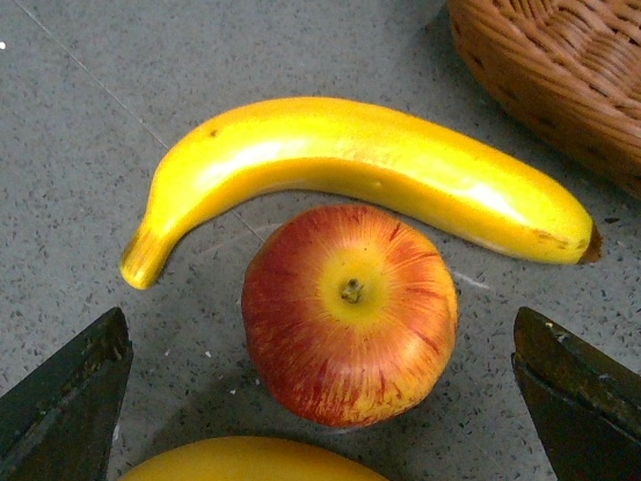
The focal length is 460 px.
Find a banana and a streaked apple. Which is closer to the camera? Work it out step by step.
Banana: pixel (374, 153), depth ≈ 18.6 cm
Streaked apple: pixel (351, 304), depth ≈ 13.4 cm
Compare the depths: 13.4 < 18.6
Closer to the camera: streaked apple
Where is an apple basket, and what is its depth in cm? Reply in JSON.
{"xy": [580, 43], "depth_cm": 24.0}
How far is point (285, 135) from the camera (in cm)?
19.1
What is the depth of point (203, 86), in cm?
25.5
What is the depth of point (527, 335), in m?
0.094
